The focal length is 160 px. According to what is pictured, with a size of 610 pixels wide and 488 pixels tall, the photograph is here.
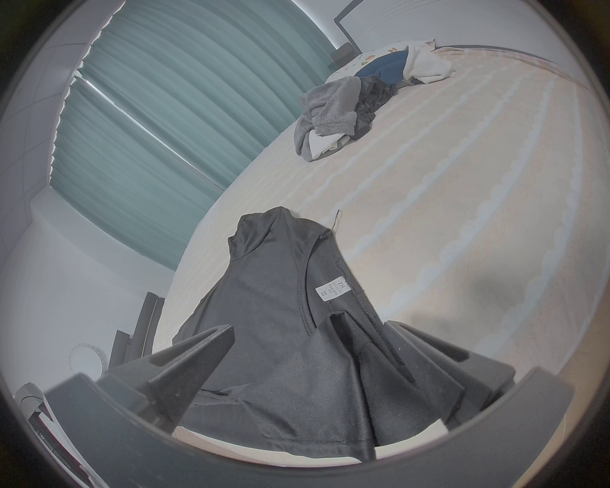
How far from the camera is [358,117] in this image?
0.963 feet

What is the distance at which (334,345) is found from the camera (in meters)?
0.136

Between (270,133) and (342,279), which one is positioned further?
(270,133)

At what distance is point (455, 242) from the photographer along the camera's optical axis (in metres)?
0.115

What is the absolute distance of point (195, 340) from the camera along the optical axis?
0.063 m

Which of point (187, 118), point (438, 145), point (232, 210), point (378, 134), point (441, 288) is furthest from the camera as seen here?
point (187, 118)

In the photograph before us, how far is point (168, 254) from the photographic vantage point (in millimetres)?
1938

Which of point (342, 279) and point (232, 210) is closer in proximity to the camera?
point (342, 279)

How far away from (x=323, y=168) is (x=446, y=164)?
23.5 centimetres

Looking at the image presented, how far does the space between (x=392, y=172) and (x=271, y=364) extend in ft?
0.973

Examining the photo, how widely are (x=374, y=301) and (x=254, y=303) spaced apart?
0.182m

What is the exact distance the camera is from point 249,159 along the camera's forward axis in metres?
1.440

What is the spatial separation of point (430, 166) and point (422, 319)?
7.13 inches

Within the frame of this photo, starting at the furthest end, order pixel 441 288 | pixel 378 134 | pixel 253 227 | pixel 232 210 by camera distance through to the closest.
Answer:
pixel 232 210, pixel 253 227, pixel 378 134, pixel 441 288

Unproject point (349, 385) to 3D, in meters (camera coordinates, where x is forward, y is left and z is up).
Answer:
(0.109, -0.038, -0.118)

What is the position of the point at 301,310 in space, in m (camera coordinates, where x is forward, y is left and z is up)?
(0.186, 0.004, -0.078)

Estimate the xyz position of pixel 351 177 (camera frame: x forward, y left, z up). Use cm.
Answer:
(25.8, -7.9, 11.2)

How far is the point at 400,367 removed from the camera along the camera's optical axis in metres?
0.096

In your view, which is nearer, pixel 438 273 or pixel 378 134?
pixel 438 273

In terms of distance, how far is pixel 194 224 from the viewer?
1.766 meters

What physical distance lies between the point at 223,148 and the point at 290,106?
718mm

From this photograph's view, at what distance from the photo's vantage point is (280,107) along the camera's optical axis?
1.181 meters

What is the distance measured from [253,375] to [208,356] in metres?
0.160
